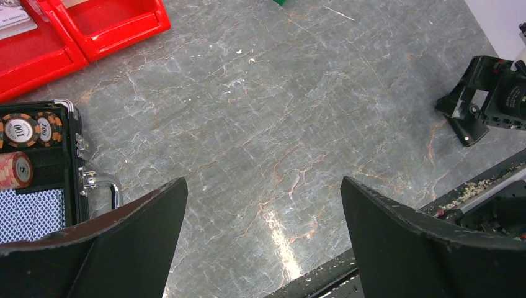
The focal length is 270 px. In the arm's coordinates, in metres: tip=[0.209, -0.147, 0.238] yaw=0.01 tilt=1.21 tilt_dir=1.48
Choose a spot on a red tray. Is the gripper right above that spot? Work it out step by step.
Red tray: at (117, 29)
Spot straight below the gripper: (223, 216)
Offset right in the picture ≈ -0.154 m
Offset up in the picture ≈ 0.232 m
Picture right, in the arm's axes = (cos(yaw), sin(yaw)) = (cos(0.01), sin(0.01)) = (1.000, 0.010)
Picture up, in the arm's axes = (-sin(yaw), cos(yaw)) = (-0.010, 1.000)
Move = offset right · picture right + offset up · picture up = -0.154 · (1.000, 0.010) + 0.232 · (-0.010, 1.000) = (-0.156, 0.230) m
Target = tip + move = (0.209, -0.147) + (-0.156, 0.230) = (0.053, 0.083) m
Length of the move = √((-0.156)² + 0.230²) = 0.278 m
Lined up (within 0.02 m)? 0.278 ≥ 0.02, so no
